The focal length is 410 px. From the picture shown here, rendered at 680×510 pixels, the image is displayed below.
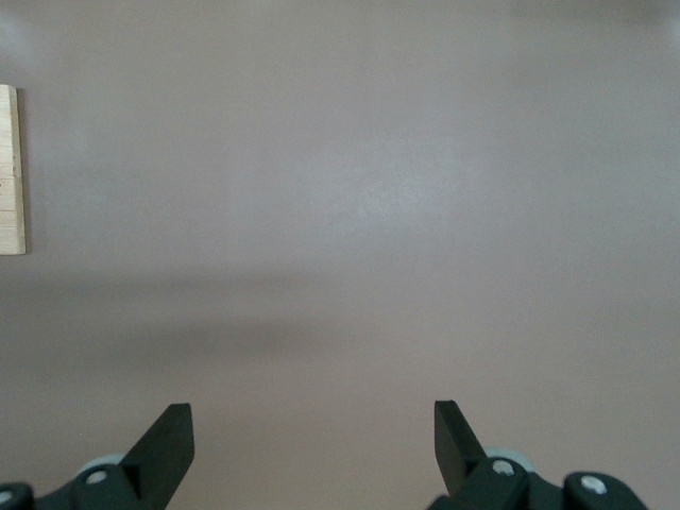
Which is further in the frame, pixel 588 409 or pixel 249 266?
pixel 588 409

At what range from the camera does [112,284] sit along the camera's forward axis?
0.61 m

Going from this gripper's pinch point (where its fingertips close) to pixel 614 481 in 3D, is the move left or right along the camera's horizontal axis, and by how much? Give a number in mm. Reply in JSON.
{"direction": "right", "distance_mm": 75}

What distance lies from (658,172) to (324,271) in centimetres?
55.0

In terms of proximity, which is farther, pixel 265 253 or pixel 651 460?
pixel 651 460

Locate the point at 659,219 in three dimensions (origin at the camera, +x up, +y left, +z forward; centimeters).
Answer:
(6.0, -50.6, 65.1)

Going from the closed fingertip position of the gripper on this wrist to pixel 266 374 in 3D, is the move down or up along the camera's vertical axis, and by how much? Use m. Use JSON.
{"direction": "down", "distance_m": 0.124}

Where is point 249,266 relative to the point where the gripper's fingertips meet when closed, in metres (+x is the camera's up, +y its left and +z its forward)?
(0.045, 0.131, 0.460)

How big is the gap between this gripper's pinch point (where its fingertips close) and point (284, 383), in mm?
505

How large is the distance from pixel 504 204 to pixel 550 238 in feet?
0.31

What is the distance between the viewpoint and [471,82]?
618 mm

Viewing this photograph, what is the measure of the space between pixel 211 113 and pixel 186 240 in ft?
0.63

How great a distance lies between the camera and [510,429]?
66.9 centimetres

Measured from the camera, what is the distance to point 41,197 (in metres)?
0.60

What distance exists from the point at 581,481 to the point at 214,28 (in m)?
0.67

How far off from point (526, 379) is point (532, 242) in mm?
222

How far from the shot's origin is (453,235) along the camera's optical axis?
636 millimetres

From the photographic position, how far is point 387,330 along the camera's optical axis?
64.4cm

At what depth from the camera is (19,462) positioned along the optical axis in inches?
24.81

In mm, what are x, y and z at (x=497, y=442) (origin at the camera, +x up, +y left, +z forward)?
(-305, -255, 670)

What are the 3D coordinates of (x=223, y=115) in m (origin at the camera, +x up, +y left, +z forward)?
(0.208, 0.175, 0.603)

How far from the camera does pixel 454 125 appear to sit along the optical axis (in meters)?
0.62

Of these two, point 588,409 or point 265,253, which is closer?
point 265,253

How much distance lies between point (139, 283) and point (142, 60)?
0.33 m

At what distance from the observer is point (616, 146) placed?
637 mm
